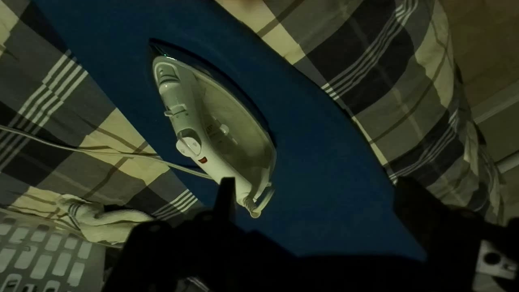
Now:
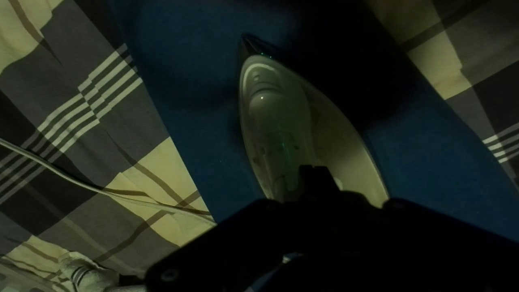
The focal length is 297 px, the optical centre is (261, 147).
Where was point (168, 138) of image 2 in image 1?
[116, 108]
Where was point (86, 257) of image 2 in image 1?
[76, 196]
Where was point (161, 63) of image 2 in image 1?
[99, 61]
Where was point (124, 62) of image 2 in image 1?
[72, 61]
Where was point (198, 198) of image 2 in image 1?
[147, 145]
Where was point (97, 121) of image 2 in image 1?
[61, 102]
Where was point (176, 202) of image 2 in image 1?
[132, 150]
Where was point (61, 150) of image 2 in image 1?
[39, 125]
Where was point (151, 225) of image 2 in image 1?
[119, 168]
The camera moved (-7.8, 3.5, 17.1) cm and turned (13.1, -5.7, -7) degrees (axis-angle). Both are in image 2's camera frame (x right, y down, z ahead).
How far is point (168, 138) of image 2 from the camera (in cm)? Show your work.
Match in image 1: (116, 108)
Lens distortion: small
Corrected for the turn = (116, 108) rotated by (-13.1, 5.7, 7) degrees = (154, 162)
Disparity in y = 162 - 138 = 24 px
Pixels from centre = 162 - 147 = 15 px
Depth = (focal length × move down - pixels from centre × move ahead) / disparity = (297 × 3.5 - 15 × 17.1) / 24 = (1039.5 - 256.5) / 24 = 783 / 24 = 32.6 cm
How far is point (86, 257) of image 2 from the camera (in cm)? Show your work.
Match in image 1: (76, 196)
Lens distortion: small
Corrected for the turn = (76, 196) rotated by (-13.1, 5.7, 7) degrees = (97, 243)
Disparity in y = 243 - 257 = -14 px
Pixels from centre = 243 - 147 = 96 px
Depth = (focal length × move down - pixels from centre × move ahead) / disparity = (297 × 3.5 - 96 × 17.1) / (-14) = (1039.5 - 1641.6) / (-14) = -602.1 / (-14) = 43.0 cm
